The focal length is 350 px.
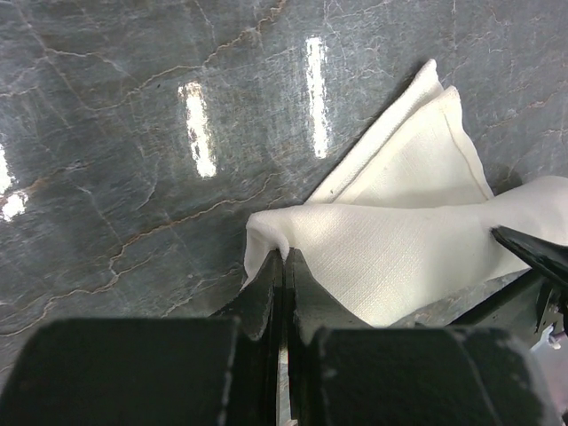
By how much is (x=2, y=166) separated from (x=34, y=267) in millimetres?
33

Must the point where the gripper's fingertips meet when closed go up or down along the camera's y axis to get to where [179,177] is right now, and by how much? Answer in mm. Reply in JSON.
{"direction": "up", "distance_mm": 32}

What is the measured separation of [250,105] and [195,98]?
21mm

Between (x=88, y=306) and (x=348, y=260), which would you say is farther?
(x=348, y=260)

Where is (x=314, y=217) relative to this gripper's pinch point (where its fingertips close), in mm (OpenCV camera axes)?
(13, -17, 4)

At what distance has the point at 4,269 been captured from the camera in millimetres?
107

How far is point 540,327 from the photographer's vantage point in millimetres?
401

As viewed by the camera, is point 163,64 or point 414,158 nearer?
point 163,64

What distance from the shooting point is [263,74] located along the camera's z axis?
0.13 m

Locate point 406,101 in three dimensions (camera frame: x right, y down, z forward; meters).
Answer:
(0.058, -0.055, 0.170)

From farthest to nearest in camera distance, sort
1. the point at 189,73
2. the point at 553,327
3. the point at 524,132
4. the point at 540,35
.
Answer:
the point at 553,327
the point at 524,132
the point at 540,35
the point at 189,73

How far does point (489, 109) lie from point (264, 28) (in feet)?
0.52

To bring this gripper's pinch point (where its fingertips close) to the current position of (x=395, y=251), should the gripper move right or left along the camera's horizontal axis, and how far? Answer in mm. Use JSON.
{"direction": "right", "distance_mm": 51}

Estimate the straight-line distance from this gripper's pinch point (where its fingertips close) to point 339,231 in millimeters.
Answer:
27

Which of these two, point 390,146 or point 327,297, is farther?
point 390,146

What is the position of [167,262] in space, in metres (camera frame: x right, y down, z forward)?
(-0.047, 0.019, 0.135)

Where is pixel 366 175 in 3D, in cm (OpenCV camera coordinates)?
(3.8, -1.9, 17.2)

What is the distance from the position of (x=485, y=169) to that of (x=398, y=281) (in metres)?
0.13

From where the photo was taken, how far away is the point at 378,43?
152 mm

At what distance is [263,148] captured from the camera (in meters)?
0.14

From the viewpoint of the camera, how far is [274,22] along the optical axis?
0.12m

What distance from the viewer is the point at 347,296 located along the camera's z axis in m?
0.15

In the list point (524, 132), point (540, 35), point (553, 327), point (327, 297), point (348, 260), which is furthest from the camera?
point (553, 327)

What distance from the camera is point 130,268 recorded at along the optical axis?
0.13 metres

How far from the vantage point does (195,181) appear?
13.0 centimetres

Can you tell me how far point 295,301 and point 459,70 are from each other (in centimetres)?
16.4

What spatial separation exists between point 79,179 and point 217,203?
4.8 centimetres
